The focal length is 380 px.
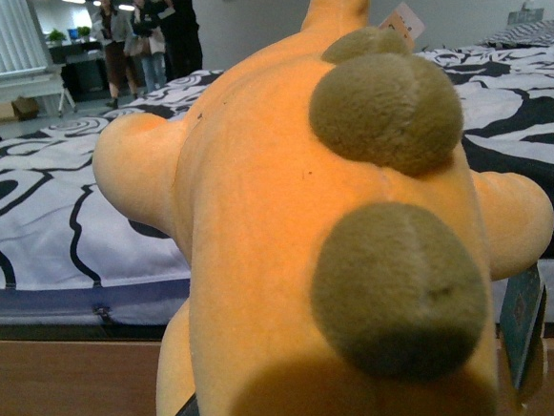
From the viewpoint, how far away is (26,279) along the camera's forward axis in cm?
31.7

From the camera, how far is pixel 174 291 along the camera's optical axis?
0.305m

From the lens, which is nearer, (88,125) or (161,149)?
(161,149)

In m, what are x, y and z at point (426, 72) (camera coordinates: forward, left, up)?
(0.055, -0.022, 0.019)

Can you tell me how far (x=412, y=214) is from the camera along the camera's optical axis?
0.051 metres

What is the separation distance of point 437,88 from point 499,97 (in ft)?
1.868

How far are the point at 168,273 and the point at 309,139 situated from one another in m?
0.257

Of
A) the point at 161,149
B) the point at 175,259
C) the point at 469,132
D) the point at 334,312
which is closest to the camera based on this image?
the point at 334,312

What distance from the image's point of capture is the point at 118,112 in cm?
89.9

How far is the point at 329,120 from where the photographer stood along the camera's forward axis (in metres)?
0.059

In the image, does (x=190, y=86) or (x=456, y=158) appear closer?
(x=456, y=158)

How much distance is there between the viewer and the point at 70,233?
311mm

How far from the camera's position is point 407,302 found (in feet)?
0.147

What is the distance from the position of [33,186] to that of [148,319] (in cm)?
16.9

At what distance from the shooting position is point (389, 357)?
0.045 metres

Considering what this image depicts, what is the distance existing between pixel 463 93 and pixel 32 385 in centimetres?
67.0

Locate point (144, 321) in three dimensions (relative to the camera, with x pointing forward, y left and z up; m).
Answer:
(0.328, 0.115, -0.098)

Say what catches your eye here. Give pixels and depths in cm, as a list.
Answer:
- orange-yellow plush animal [284,226]: 5.5 cm
